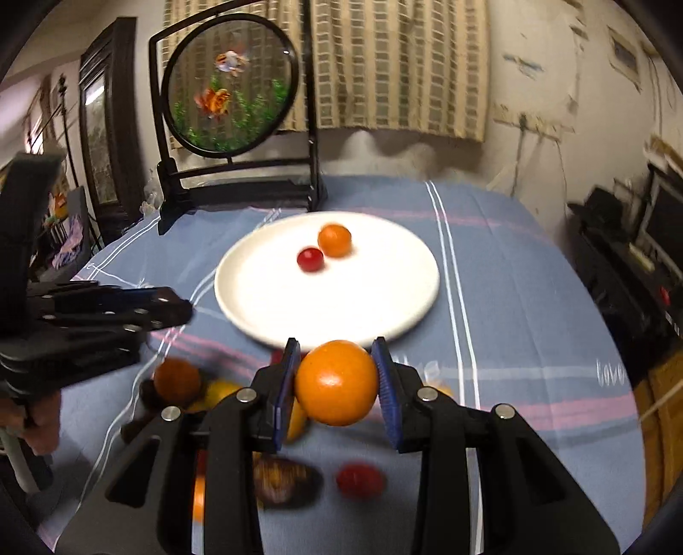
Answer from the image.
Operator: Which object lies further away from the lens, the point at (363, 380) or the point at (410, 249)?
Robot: the point at (410, 249)
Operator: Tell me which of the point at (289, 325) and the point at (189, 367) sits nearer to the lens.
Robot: the point at (189, 367)
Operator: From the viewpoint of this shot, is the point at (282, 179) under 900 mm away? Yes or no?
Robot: yes
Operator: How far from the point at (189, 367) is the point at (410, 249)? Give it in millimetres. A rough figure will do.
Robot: 280 mm
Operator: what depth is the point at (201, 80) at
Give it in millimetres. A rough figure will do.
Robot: 335 mm
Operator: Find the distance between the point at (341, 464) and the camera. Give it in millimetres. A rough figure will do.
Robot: 152 mm
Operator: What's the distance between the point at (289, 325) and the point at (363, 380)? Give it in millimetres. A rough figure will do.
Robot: 175 mm
